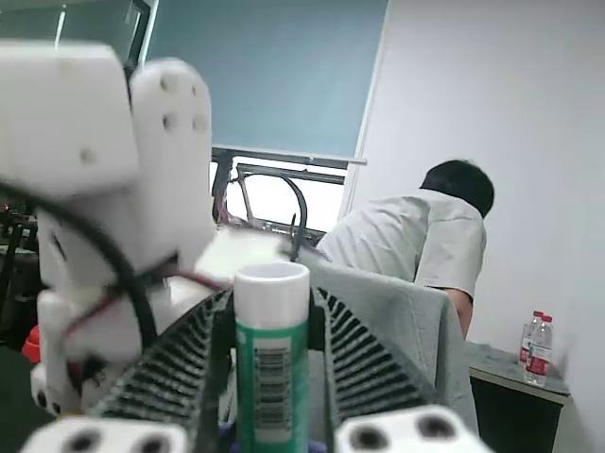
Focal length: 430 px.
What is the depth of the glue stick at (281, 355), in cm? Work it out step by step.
Physical size ≈ 2.0 cm
Edge pixels: (236, 355), (306, 355)
Size in pixels = 306 − 236 = 70 px
Distance from the camera = focal length × physical size ÷ size in pixels = 430 × 2.0 ÷ 70 = 12.3 cm
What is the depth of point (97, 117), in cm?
9.9
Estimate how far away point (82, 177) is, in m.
0.098
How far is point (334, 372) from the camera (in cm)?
9.1
